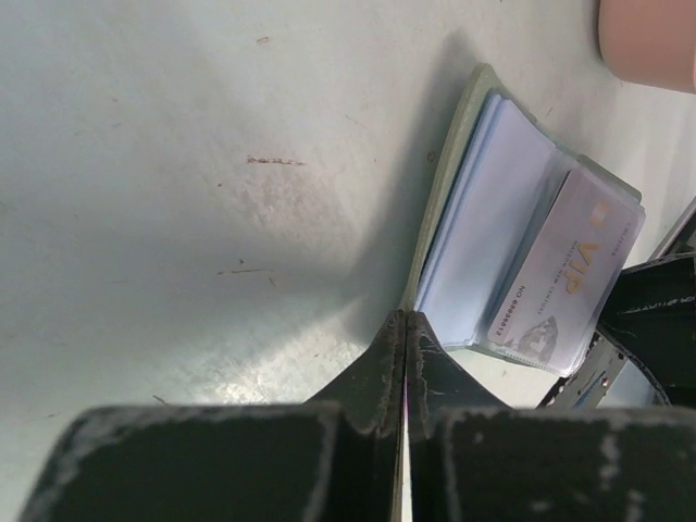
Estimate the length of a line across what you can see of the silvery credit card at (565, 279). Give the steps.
Real size: about 8.6 cm
Opposite edges: (526, 362), (610, 185)
Apparent size = sqrt((610 - 526)^2 + (362 - 185)^2) = 196 px
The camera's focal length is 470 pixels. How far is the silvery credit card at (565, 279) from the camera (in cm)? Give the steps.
Distance from the camera = focal length * real size / apparent size = 470 * 8.6 / 196 = 20.6 cm
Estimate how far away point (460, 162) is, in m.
0.157
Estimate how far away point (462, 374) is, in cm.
9.1
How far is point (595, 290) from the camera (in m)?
0.219
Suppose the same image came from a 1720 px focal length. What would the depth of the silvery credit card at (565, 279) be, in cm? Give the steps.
Distance from the camera = focal length * real size / apparent size = 1720 * 8.6 / 196 = 75.5 cm
